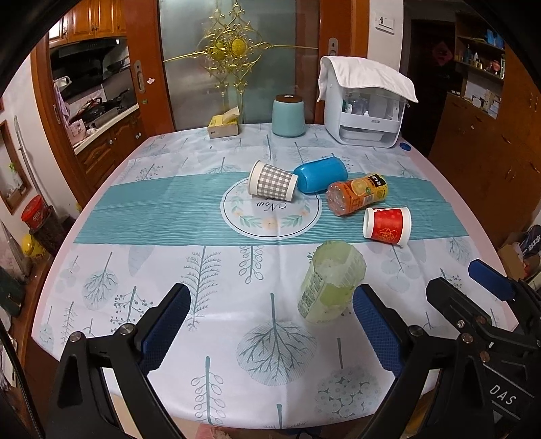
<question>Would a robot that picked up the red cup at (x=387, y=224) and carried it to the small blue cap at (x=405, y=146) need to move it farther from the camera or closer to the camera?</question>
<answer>farther</answer>
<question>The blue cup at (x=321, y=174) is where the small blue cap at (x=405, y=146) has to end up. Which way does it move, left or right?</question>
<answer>left</answer>
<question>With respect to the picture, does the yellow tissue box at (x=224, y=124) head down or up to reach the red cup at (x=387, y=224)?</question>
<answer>down</answer>
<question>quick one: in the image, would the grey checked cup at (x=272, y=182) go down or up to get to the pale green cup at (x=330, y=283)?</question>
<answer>down</answer>
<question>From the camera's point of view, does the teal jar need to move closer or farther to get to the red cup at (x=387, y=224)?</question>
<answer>closer</answer>
